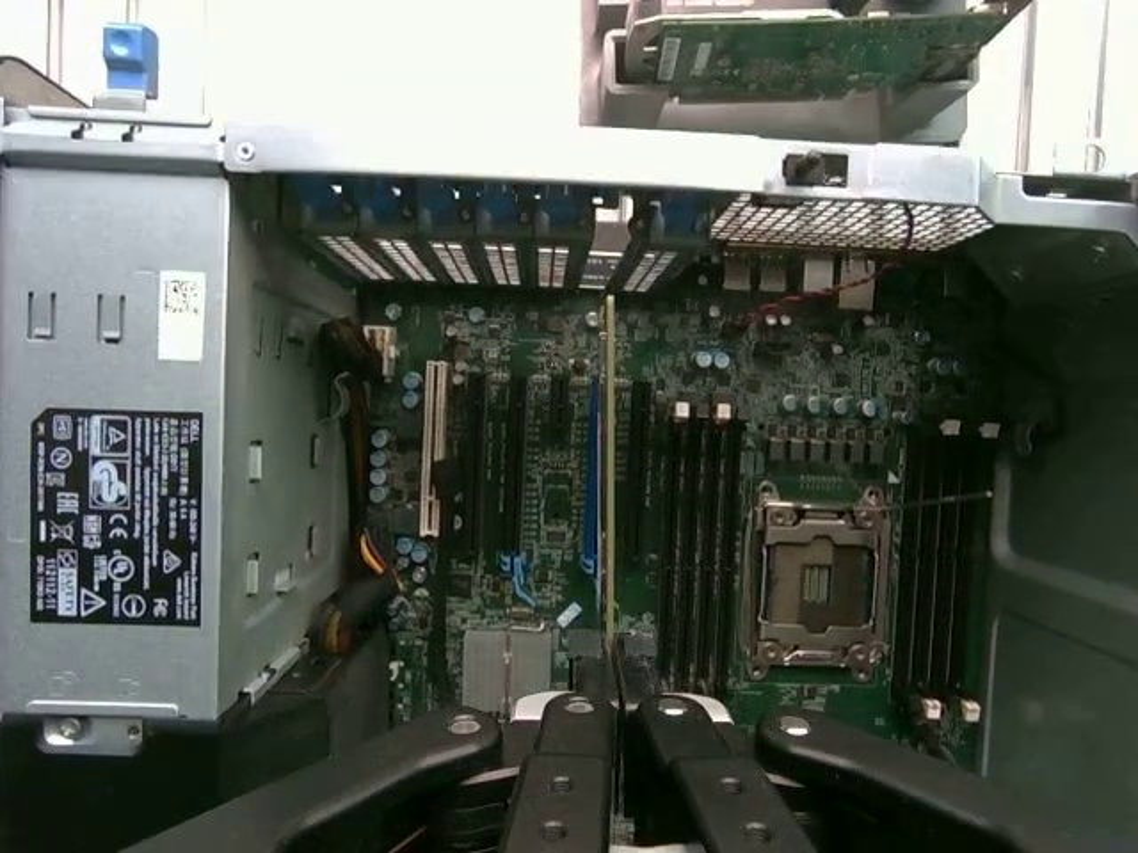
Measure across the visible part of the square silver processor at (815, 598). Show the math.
Physical size ≈ 8.2 cm
Opposite edges: (814, 665), (817, 506)
Size in the image = √((817 - 814)² + (665 - 506)²) = 159 px
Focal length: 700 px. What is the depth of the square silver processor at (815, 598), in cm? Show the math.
Distance = focal length × physical size / size in the image = 700 × 8.2 / 159 = 36.1 cm
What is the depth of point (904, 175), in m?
0.207
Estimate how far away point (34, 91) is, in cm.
21.2
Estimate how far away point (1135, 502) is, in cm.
28.2
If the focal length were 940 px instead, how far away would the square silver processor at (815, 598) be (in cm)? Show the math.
Distance = focal length × physical size / size in the image = 940 × 8.2 / 159 = 48.5 cm
